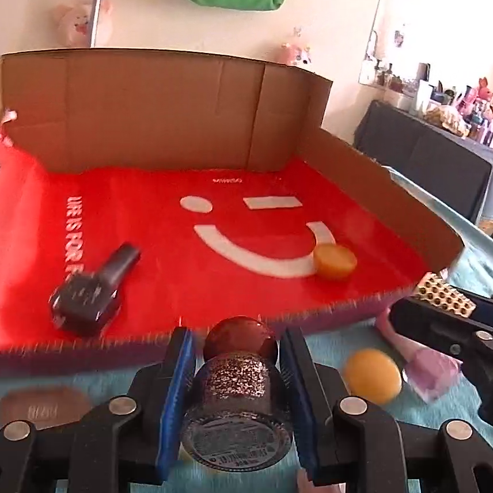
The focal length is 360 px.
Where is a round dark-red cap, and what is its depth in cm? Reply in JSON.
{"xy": [240, 340], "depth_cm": 10.8}
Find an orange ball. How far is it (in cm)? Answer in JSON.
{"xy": [372, 375], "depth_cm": 18.8}
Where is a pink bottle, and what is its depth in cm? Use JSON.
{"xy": [431, 373], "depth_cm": 19.7}
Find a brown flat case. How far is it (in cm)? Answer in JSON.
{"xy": [42, 408], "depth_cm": 13.3}
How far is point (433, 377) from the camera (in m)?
0.20
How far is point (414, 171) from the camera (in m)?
1.18
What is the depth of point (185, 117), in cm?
36.6
